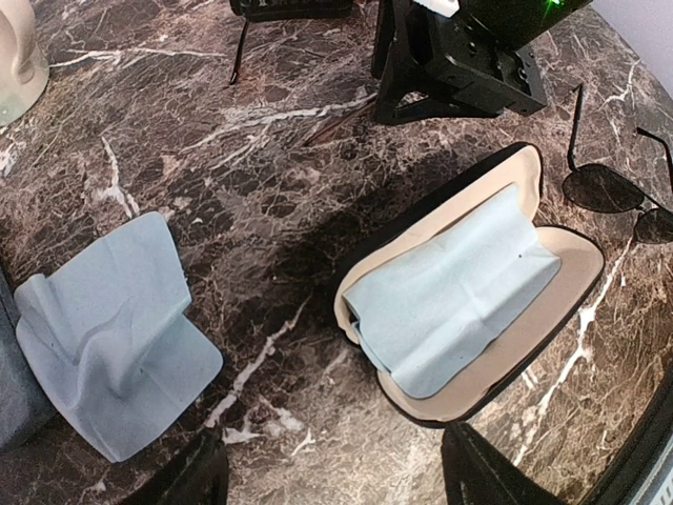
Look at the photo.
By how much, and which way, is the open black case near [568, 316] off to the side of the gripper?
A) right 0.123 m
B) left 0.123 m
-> A
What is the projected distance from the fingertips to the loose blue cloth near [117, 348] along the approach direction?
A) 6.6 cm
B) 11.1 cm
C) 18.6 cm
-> A
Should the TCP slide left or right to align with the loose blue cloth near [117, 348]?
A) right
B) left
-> B
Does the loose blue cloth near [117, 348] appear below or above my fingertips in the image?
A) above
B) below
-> A
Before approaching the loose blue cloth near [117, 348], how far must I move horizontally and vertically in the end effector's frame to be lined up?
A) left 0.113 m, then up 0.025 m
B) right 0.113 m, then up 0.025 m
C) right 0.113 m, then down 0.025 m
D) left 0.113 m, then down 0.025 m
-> D
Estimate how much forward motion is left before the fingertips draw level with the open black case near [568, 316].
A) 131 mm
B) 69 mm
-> B
